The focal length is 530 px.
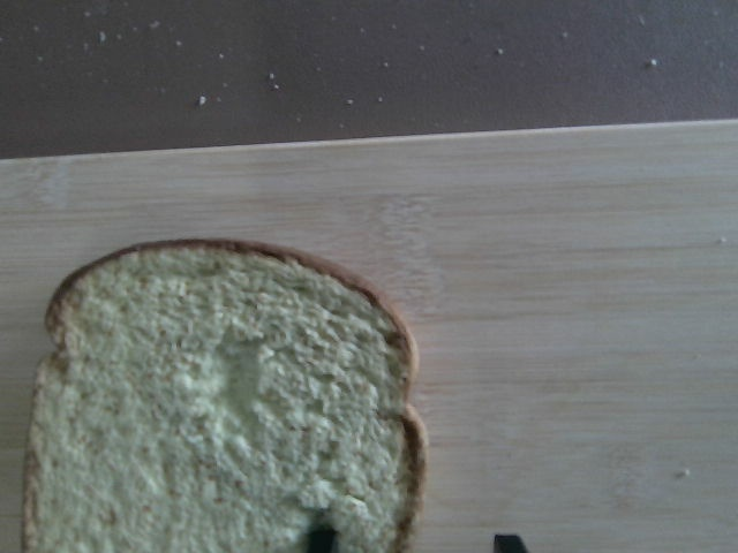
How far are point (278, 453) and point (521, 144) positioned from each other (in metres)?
0.110

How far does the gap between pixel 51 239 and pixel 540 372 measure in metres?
0.154

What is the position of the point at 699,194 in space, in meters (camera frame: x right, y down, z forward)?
(0.094, -0.023, 0.151)

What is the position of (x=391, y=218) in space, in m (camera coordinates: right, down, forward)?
(0.006, -0.017, 0.157)

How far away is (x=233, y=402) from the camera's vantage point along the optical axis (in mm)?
144

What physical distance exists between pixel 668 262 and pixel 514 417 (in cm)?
6.3

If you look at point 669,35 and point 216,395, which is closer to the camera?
point 216,395

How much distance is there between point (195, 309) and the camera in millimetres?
143

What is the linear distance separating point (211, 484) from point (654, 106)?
0.569 feet

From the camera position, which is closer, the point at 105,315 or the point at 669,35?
the point at 105,315

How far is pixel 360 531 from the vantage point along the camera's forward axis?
143 millimetres

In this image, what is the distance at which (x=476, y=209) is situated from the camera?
156 millimetres

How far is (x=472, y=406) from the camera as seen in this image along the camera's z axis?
0.158 m

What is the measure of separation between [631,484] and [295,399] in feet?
0.332

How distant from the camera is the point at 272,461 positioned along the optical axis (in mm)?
143

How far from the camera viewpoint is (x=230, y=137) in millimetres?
177

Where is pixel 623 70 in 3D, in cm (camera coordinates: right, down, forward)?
(7.9, -6.4, 16.7)

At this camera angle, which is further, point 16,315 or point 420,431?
point 16,315

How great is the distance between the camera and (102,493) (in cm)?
14.7

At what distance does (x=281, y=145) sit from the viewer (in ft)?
0.524

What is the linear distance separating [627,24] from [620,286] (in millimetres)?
83
